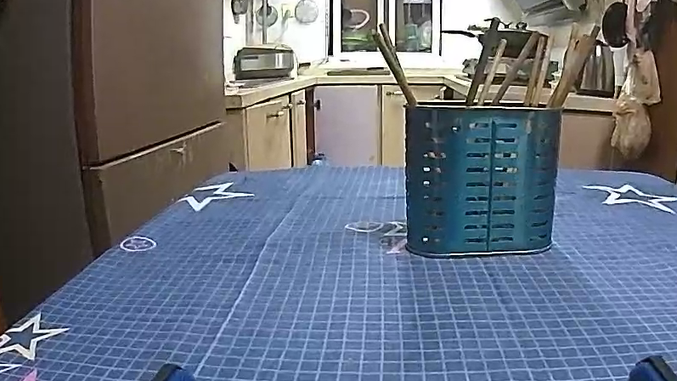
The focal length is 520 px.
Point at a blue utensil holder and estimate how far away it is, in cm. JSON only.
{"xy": [478, 167], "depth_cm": 46.9}
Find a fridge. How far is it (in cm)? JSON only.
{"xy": [96, 102], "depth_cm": 73.0}
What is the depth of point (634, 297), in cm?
40.2
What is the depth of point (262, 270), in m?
0.453
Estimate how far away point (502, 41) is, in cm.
216.2
